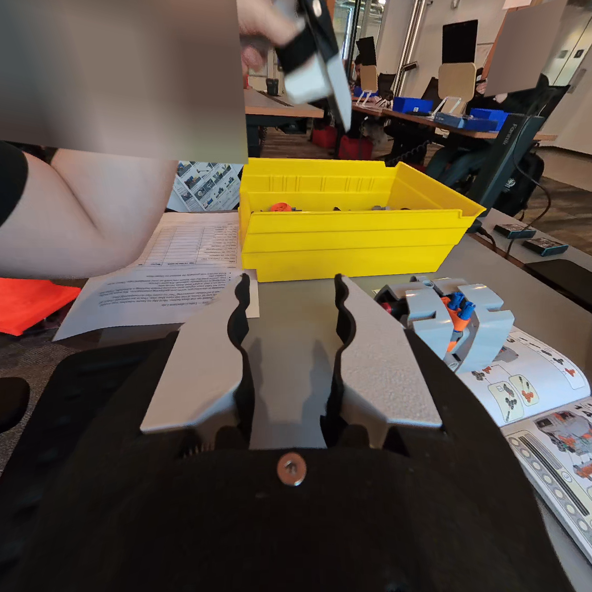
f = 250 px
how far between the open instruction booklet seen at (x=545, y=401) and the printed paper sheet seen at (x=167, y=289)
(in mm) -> 400 mm
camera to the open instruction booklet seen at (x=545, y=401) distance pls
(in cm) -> 21.7 cm
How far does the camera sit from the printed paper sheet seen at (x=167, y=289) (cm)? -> 30.6 cm
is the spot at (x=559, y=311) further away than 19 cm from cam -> Yes
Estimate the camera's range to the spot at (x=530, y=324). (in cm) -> 30.1 cm
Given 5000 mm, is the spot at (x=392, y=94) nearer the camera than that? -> Yes
